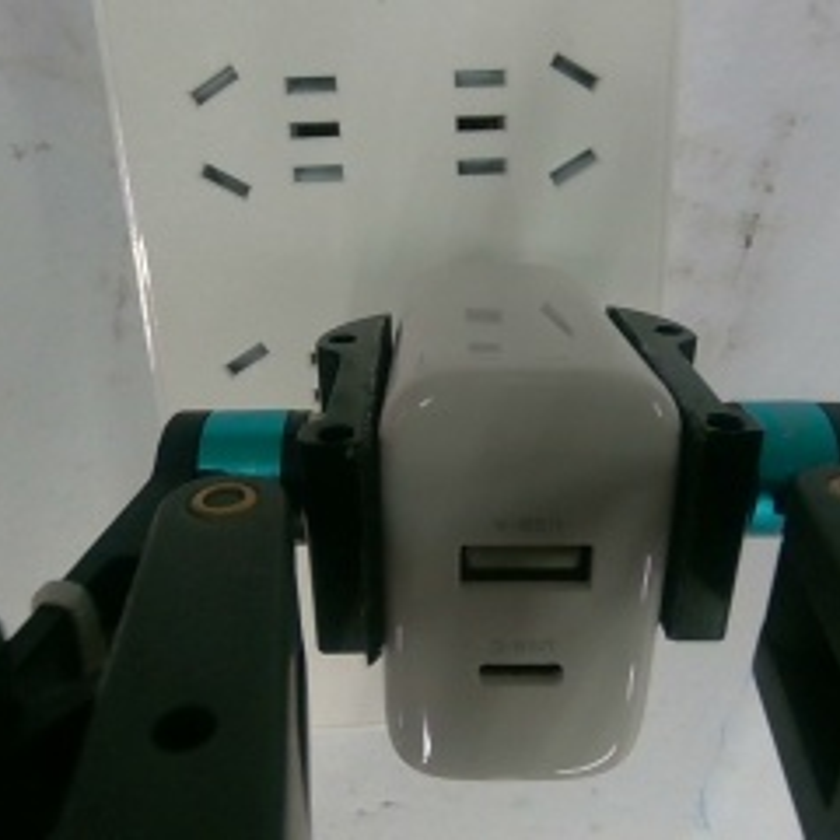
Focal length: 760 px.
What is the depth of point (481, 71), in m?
0.113
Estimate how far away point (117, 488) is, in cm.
16.4
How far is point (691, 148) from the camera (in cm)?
14.6
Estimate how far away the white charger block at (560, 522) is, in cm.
8.4
